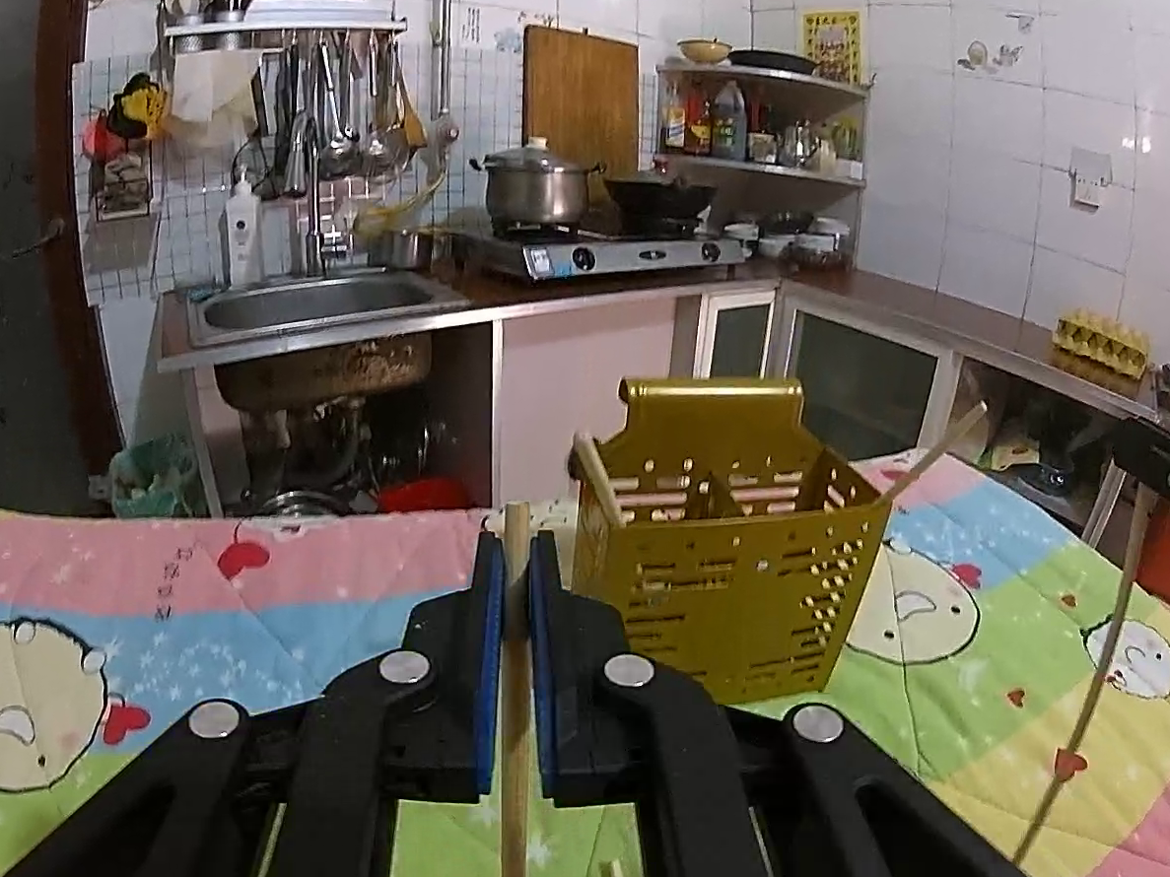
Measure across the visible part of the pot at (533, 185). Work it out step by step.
True size ~ 27.1 cm
Opposite edges: (486, 203), (597, 165)
Size in pixels = sqrt((597 - 486)**2 + (203 - 165)**2) = 117 px
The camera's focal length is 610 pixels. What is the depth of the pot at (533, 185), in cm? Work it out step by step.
Depth = focal length * true size / size in pixels = 610 * 27.1 / 117 = 141.3 cm
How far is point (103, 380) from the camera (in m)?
1.275
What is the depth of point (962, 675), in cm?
28.0
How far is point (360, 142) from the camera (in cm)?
134.5
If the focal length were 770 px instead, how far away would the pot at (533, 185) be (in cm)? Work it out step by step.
Depth = focal length * true size / size in pixels = 770 * 27.1 / 117 = 178.4 cm
